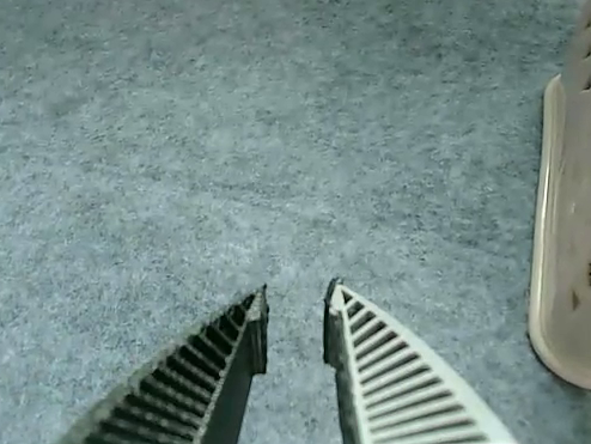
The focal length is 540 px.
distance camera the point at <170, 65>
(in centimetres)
Roughly 29.9 centimeters.
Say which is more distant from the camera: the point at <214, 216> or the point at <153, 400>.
The point at <214, 216>.
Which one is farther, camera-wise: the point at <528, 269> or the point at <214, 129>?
The point at <214, 129>.
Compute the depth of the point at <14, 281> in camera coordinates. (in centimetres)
Roughly 23.2 centimeters.
